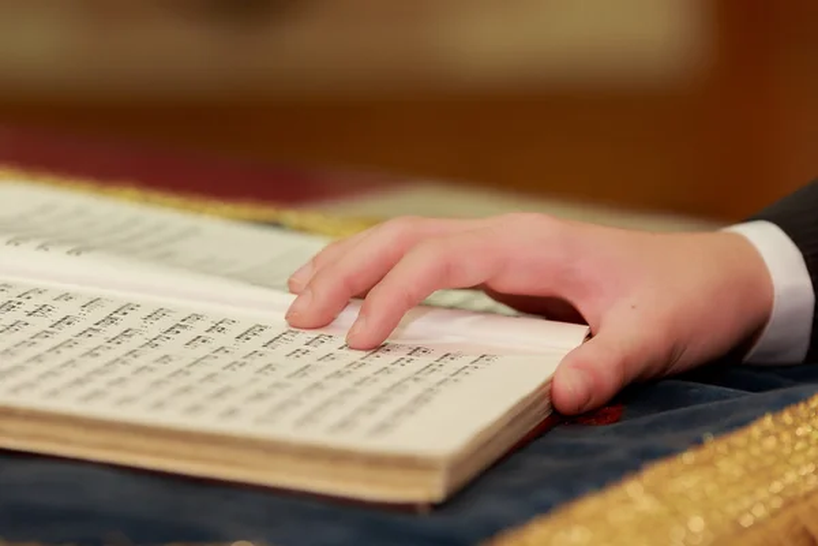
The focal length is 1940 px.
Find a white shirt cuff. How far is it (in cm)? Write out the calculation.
Location: (785, 299)
Opposite edges: (773, 224), (790, 363)
Apparent size = √((790 - 773)² + (363 - 224)²) = 140 px
True size ≈ 5.0 cm
Depth = focal length · true size / apparent size = 1940 · 5.0 / 140 = 69.3 cm
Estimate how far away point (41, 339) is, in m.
0.582
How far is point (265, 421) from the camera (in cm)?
52.4
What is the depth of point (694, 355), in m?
0.651
